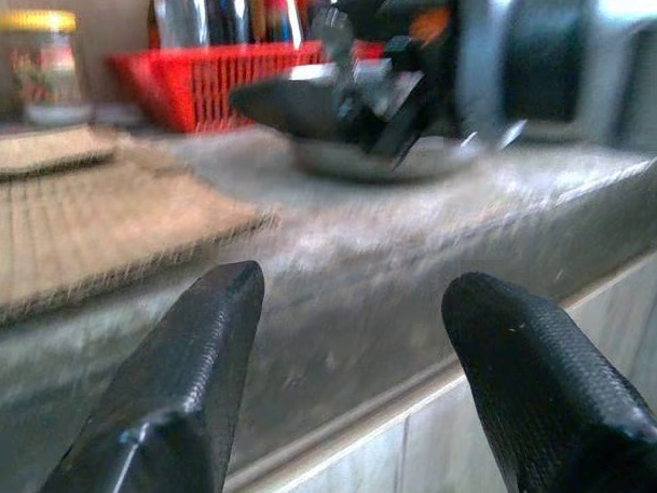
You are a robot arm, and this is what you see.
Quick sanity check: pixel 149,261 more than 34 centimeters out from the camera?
no
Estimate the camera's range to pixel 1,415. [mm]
roughly 122 millimeters
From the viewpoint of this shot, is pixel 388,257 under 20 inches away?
yes
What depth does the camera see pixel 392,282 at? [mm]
roughly 193 millimeters
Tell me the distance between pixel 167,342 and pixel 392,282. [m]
roughly 0.138 meters
